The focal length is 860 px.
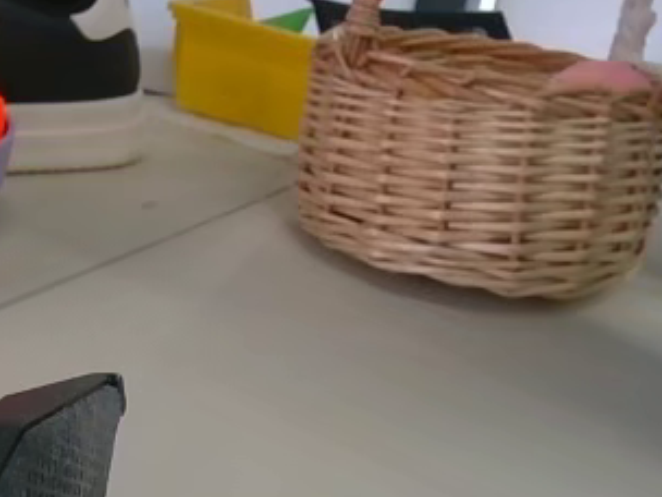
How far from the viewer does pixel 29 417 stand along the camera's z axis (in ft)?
0.25

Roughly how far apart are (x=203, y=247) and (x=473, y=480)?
0.689 ft

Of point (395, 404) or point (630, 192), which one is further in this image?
point (630, 192)

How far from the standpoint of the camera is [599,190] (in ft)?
1.32

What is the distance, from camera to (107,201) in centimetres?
48.0

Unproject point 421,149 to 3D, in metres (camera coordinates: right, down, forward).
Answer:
(0.041, -0.044, 0.400)

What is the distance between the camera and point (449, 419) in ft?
1.05

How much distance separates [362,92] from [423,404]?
158 mm

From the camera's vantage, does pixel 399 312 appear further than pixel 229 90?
No

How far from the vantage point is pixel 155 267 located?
410 mm

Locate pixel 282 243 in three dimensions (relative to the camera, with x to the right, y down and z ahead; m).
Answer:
(-0.026, -0.002, 0.459)

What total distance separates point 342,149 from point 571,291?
13.1cm

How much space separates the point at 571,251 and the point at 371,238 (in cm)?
9.5

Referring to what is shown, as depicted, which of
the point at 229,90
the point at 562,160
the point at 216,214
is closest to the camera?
the point at 562,160

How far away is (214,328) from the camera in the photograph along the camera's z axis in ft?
1.19

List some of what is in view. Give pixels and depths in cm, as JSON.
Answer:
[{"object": "basket", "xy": [484, 166], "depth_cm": 39.2}]

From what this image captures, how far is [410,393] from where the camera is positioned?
33.3cm

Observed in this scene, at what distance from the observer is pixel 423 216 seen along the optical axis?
40.5cm
